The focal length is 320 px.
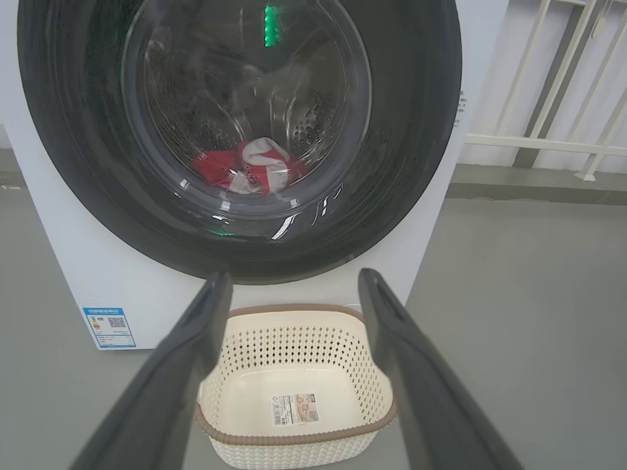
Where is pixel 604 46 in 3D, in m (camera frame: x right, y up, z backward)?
(1.195, 0.777, -1.341)

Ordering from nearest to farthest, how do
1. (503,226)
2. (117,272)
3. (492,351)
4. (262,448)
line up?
(262,448) → (117,272) → (492,351) → (503,226)

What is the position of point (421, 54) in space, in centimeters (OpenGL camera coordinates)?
(11.6, 19.3, -35.3)

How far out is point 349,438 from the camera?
386 millimetres

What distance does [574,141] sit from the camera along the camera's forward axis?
153.8 cm

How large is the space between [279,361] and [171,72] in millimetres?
517

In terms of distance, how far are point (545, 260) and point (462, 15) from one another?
96.7 centimetres

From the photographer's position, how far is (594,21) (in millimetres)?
1293

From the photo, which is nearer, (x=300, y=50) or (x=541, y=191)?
(x=300, y=50)

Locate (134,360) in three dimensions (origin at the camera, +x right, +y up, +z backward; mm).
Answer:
(-349, -245, -585)

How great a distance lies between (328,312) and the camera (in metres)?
0.572

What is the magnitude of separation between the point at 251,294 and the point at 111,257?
227 mm

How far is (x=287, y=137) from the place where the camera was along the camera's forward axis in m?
0.505

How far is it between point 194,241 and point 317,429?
1.214 ft

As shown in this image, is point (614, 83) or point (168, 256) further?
point (614, 83)

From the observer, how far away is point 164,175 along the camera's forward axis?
439mm

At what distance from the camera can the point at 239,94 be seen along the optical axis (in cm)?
46.2

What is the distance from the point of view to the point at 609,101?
1.449 metres

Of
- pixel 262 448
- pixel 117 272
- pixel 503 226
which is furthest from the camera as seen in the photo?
pixel 503 226

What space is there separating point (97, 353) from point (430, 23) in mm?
751

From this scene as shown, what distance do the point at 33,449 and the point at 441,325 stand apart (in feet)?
2.679

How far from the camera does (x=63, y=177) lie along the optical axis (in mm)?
370
